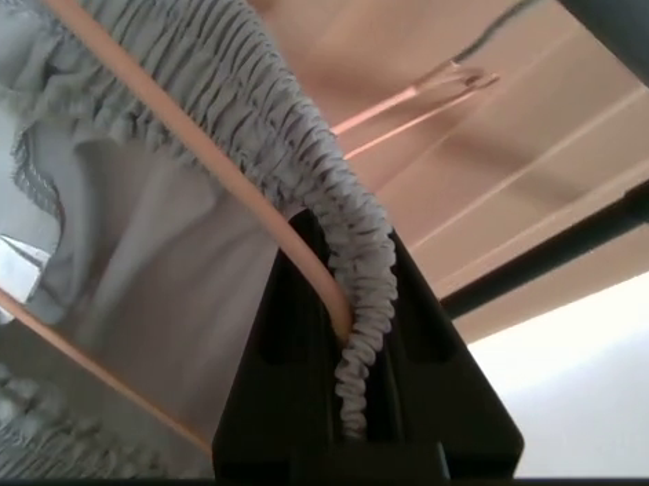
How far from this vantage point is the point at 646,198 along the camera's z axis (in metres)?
0.261

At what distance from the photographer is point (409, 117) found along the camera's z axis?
1.469ft

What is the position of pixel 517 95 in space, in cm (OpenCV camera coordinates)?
(19.8, -15.1, 46.1)

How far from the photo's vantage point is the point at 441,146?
50.8 centimetres

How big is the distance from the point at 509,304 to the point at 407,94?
0.658 meters

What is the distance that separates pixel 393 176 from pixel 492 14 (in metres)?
0.211

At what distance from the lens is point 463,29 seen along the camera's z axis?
36.4 centimetres

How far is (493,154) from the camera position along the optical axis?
556mm

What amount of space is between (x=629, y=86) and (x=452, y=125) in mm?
215

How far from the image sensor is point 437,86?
1.371 feet

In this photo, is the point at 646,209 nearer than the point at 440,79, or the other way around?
the point at 646,209

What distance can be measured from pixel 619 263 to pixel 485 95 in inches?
23.09

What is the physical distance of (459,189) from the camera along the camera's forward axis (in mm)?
611

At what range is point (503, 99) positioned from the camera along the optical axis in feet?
1.515

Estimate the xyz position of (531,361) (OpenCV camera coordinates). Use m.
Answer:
(0.461, 0.265, 1.005)

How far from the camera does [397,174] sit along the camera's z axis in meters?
0.529

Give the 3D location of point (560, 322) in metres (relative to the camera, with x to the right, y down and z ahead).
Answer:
(0.507, 0.172, 0.972)

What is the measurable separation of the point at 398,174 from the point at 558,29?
209 millimetres

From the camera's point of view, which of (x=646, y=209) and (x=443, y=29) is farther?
(x=443, y=29)

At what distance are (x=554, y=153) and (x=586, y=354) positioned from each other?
0.537m
